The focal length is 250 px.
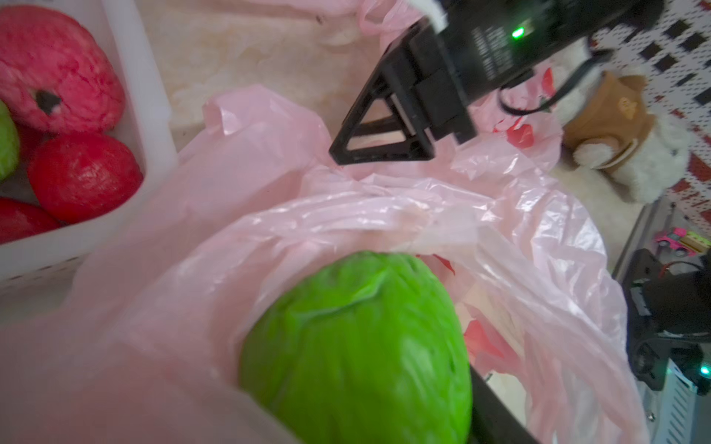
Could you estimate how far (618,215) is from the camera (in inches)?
16.34

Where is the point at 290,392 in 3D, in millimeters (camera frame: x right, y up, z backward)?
(-17, -41, -63)

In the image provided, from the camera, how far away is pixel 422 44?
0.442 feet

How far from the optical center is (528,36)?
0.14 m

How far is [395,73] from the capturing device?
14.5 cm

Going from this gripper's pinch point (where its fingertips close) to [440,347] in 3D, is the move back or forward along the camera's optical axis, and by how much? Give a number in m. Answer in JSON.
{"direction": "back", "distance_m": 0.030}

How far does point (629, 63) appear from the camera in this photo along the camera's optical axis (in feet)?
1.49

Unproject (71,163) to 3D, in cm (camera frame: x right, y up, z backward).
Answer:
(-17.3, 3.2, -15.1)

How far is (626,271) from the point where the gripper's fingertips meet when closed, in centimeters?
46.8

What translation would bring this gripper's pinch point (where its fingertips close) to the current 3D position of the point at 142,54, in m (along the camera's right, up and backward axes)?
(-0.131, 0.145, -0.057)

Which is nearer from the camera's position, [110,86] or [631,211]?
[110,86]

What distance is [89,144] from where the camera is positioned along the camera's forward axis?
0.517 feet

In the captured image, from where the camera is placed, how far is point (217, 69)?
295 mm

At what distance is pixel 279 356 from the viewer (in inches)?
2.72

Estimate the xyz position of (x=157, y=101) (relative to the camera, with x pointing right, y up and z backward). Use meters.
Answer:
(-0.113, 0.062, -0.141)

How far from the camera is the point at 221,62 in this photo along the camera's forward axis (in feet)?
0.99

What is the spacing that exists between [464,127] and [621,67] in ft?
1.88

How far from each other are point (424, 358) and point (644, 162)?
22.67 inches

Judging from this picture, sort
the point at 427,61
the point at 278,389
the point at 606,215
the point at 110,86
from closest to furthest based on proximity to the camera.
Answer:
the point at 278,389 → the point at 427,61 → the point at 110,86 → the point at 606,215

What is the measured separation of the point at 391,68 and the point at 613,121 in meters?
0.47

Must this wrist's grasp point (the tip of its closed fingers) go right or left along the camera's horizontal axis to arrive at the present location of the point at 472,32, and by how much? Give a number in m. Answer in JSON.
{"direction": "right", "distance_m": 0.067}

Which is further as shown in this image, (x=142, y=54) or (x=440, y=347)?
(x=142, y=54)

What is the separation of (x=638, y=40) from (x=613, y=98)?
148 mm

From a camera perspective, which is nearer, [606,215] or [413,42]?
[413,42]

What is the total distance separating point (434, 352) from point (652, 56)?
0.69 meters

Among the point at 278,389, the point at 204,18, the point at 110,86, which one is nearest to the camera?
the point at 278,389

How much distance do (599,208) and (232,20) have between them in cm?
61.9
